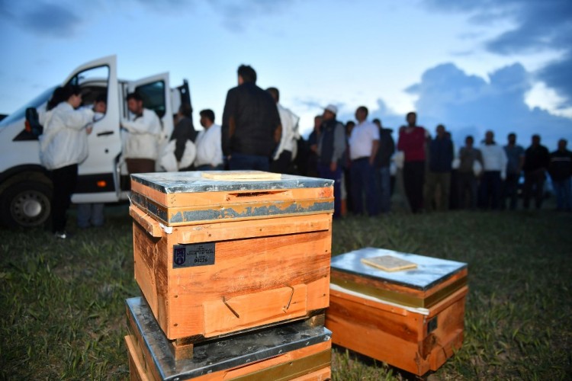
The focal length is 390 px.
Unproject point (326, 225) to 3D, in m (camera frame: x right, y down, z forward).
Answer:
(0.20, 0.18, 1.97)

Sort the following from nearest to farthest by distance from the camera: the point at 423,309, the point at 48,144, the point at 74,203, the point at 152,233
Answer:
the point at 152,233 → the point at 423,309 → the point at 48,144 → the point at 74,203

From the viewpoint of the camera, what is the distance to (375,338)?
2.64 m

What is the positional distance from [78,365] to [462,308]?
279 centimetres

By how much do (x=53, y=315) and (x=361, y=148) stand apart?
234 inches

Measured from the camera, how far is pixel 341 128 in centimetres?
742

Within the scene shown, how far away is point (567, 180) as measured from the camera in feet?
35.9

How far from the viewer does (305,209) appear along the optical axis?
6.29 feet

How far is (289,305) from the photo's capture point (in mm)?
1872

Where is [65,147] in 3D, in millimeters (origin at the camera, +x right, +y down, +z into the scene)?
(-2894, -565, 5051)

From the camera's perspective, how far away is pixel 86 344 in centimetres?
269

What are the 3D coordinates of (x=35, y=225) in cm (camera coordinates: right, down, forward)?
(-373, 53, 574)

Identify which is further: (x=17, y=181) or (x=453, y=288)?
(x=17, y=181)

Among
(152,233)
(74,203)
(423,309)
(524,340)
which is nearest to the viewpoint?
(152,233)

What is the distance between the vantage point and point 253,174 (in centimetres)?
207

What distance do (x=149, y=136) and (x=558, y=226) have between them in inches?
326

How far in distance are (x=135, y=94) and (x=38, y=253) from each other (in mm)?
2880

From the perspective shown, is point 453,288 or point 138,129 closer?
point 453,288

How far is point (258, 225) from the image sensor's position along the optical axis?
1.76 m

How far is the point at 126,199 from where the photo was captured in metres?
6.32

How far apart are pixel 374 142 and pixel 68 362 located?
6.35 m

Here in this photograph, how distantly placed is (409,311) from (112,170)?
201 inches
